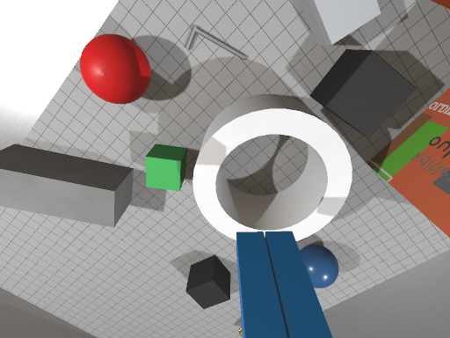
Left or right of the gripper: the ball at 115,69?
left
Determine whether the roll of tape at 286,204 or the hex key at 213,40 is closer to the gripper's fingertip.
roll of tape
Before approaching the cube at 209,282, how far must I move horizontally and vertically to be lined up? (in inches) Just the number. Use signs: + is right and down.
[-1.3, 4.6]
Is the block at 362,90 to the gripper's left or to its right?
right
